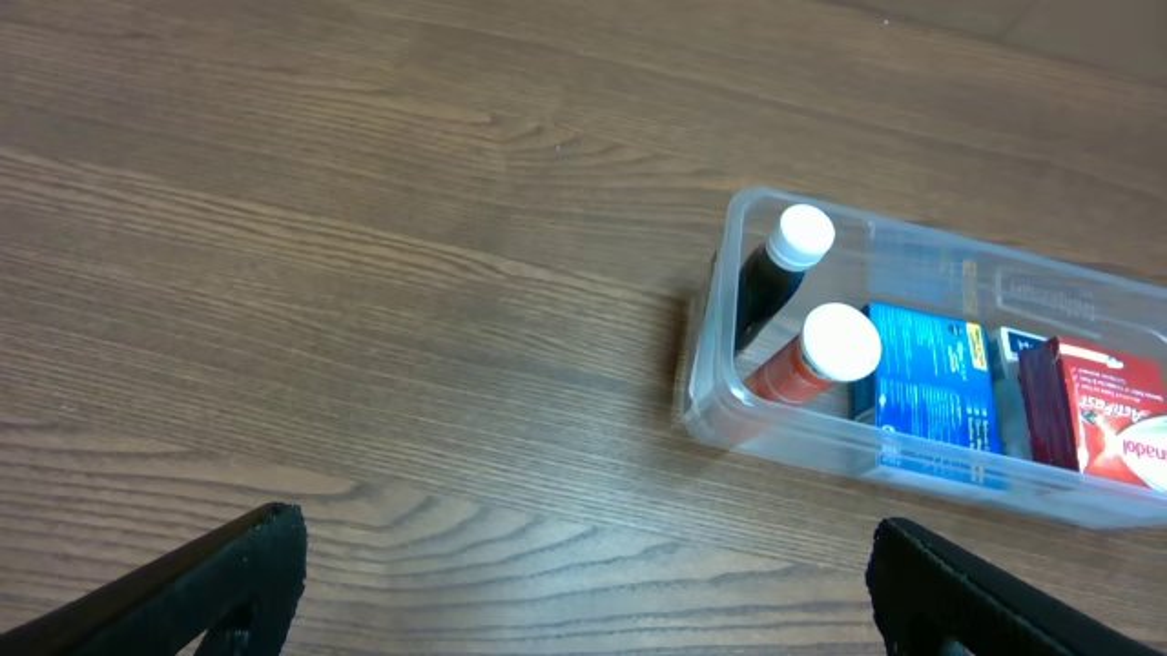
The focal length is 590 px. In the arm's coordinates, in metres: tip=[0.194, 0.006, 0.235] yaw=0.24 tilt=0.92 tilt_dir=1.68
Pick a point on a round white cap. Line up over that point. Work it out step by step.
Round white cap: pixel (799, 239)
Spot straight below the gripper: (502, 589)
Gap right in the image: about 0.132 m
Gap up in the image: about 0.159 m
Image right, in the arm's axes = (cos(yaw), sin(yaw)) = (cos(0.24), sin(0.24)) = (0.971, 0.238)
Image up, in the arm's axes = (-sin(yaw), cos(yaw)) = (-0.238, 0.971)
Move = gap right * image right + gap up * image up = 0.132 * (0.971, 0.238) + 0.159 * (-0.238, 0.971) = (0.090, 0.186) m
Target = tip + move = (0.194, 0.006) + (0.090, 0.186) = (0.284, 0.192) m
Distance to move = sqrt(0.090^2 + 0.186^2) = 0.207 m
Already lined up (within 0.02 m)? 0.207 >= 0.02, so no
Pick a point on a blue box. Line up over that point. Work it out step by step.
Blue box: pixel (925, 394)
Spot straight below the gripper: (502, 589)
Gap right in the image: about 0.252 m
Gap up in the image: about 0.113 m
Image right, in the arm's axes = (cos(yaw), sin(yaw)) = (cos(0.24), sin(0.24)) = (0.971, 0.238)
Image up, in the arm's axes = (-sin(yaw), cos(yaw)) = (-0.238, 0.971)
Move = gap right * image right + gap up * image up = 0.252 * (0.971, 0.238) + 0.113 * (-0.238, 0.971) = (0.218, 0.170) m
Target = tip + move = (0.194, 0.006) + (0.218, 0.170) = (0.412, 0.176) m
Distance to move = sqrt(0.218^2 + 0.170^2) = 0.276 m
Already lined up (within 0.02 m)? 0.276 >= 0.02, so no
